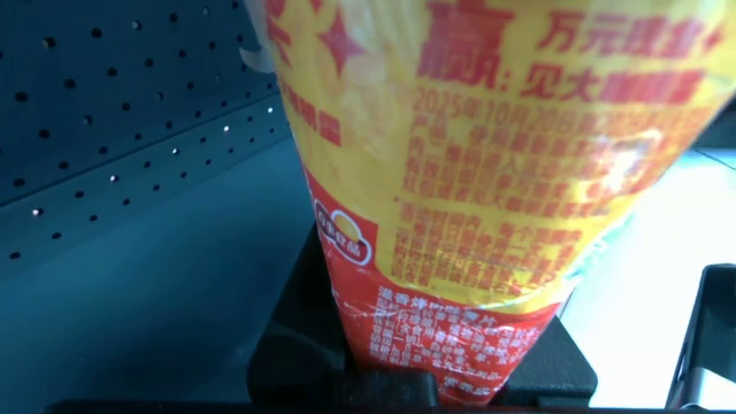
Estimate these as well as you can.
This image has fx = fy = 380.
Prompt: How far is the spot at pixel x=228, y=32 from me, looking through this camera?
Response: 290 millimeters

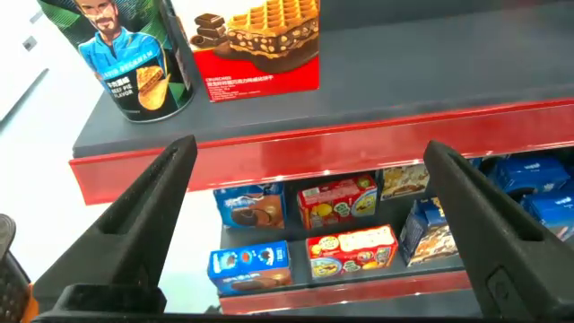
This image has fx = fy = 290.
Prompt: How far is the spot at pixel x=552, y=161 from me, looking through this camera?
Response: 505 millimeters

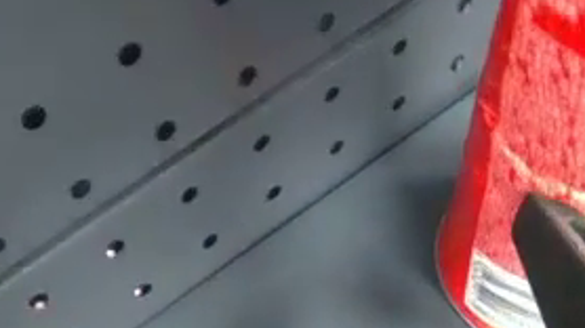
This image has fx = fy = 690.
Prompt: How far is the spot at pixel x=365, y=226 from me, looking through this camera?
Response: 219 millimeters

